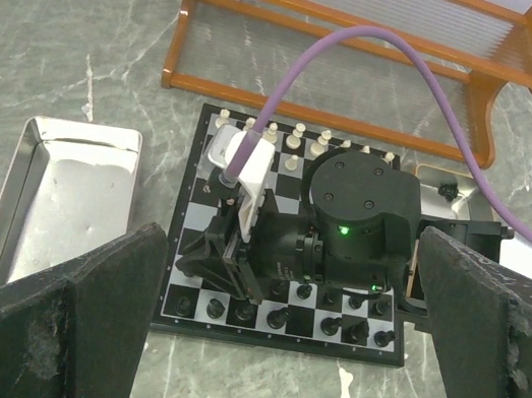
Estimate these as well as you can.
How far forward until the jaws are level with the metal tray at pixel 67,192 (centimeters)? 20.4 centimeters
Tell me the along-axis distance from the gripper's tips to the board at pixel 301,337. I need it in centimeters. 8.1 centimeters
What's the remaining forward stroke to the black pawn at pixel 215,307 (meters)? 0.092 meters
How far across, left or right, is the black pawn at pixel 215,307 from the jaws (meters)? Left: 0.086 meters
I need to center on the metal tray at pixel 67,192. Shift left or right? Left
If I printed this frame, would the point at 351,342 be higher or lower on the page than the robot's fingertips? Lower
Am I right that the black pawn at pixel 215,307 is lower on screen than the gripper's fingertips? Yes
